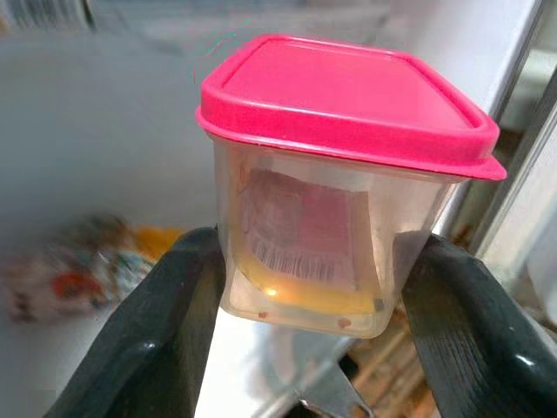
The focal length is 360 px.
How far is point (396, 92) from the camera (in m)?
0.084
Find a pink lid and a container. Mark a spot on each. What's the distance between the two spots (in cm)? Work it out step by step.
Pink lid: at (327, 99), depth ≈ 6.9 cm
Container: at (346, 143), depth ≈ 6.4 cm
Difference in the image plane ≈ 1.0 cm
Depth difference = 6.9 - 6.4 = 0.5 cm
Distance = √(difference in the image plane² + depth difference²) = √(1.0² + 0.5²) = 1.1 cm
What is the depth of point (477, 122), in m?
0.068
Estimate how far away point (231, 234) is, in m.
0.086
